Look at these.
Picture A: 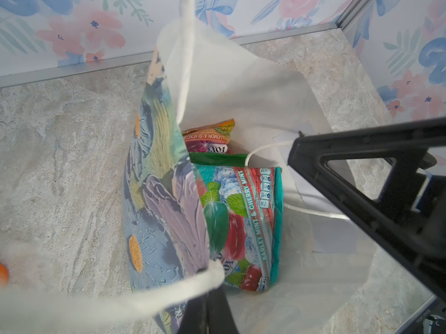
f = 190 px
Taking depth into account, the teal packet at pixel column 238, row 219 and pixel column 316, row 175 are 4.5 inches apart.
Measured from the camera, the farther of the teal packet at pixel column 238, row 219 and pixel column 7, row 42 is pixel column 7, row 42.
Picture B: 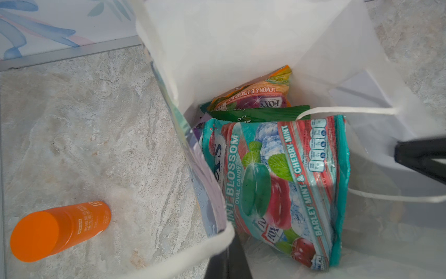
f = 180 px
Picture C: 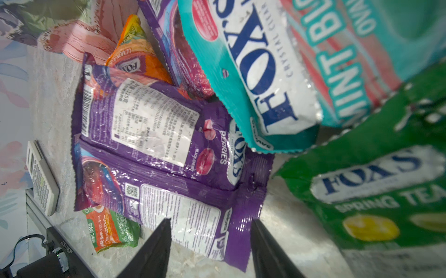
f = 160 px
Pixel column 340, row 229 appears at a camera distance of 3.1 inches.
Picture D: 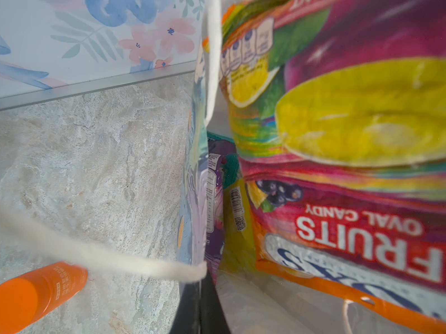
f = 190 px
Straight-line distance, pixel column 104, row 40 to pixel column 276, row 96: 14.8 inches.
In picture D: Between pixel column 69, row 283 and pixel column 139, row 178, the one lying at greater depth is pixel column 139, row 178.
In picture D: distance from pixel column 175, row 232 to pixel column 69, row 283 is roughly 6.2 inches
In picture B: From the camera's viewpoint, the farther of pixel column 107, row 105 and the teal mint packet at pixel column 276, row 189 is pixel column 107, row 105.
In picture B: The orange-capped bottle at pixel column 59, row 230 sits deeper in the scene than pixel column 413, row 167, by 3.8 inches.
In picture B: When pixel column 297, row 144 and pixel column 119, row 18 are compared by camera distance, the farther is pixel column 119, row 18.
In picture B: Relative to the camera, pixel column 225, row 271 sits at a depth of 2.6 inches.
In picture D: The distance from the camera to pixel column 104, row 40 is 12.3 inches.
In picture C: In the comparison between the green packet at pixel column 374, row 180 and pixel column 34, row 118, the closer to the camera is the green packet at pixel column 374, row 180.
